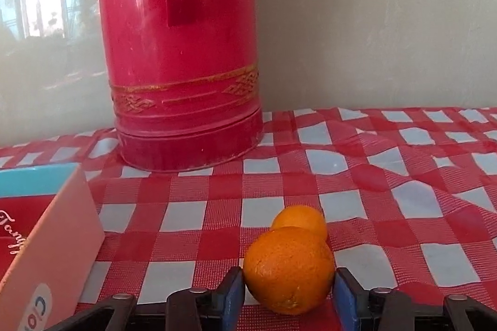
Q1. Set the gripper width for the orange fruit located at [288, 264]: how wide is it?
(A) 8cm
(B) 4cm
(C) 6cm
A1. B

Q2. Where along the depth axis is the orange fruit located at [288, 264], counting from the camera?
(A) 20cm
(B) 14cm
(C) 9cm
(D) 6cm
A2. B

